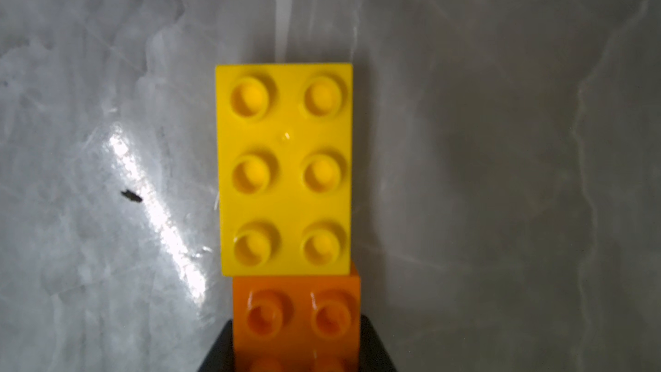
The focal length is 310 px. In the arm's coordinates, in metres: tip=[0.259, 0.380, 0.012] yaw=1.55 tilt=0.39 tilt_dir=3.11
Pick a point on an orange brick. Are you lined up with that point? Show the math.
Orange brick: pixel (295, 315)
Where the gripper would land: (288, 338)
Gap right in the image ≈ 0.002 m
Gap up in the image ≈ 0.017 m
Image right, in the arm's axes = (cos(yaw), sin(yaw)) = (cos(1.55), sin(1.55)) = (0.021, 1.000)
Image up, in the arm's axes = (-sin(yaw), cos(yaw)) = (-1.000, 0.021)
Move = gap right × image right + gap up × image up = 0.002 × (0.021, 1.000) + 0.017 × (-1.000, 0.021) = (-0.017, 0.002) m
Target = tip + move = (0.259, 0.380) + (-0.017, 0.002) = (0.242, 0.382) m
Distance to move = √((-0.017)² + 0.002²) = 0.017 m
Lined up (within 0.02 m)? 0.017 < 0.02, so yes
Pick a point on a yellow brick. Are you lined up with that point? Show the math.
Yellow brick: pixel (283, 106)
Where the gripper would land: (288, 338)
Gap right in the image ≈ -0.001 m
Gap up in the image ≈ 0.064 m
Image right, in the arm's axes = (cos(yaw), sin(yaw)) = (cos(1.55), sin(1.55)) = (0.021, 1.000)
Image up, in the arm's axes = (-sin(yaw), cos(yaw)) = (-1.000, 0.021)
Move = gap right × image right + gap up × image up = -0.001 × (0.021, 1.000) + 0.064 × (-1.000, 0.021) = (-0.064, 0.000) m
Target = tip + move = (0.259, 0.380) + (-0.064, 0.000) = (0.195, 0.380) m
Distance to move = √((-0.064)² + 0.000²) = 0.064 m
Lined up (within 0.02 m)? 0.064 ≥ 0.02, so no
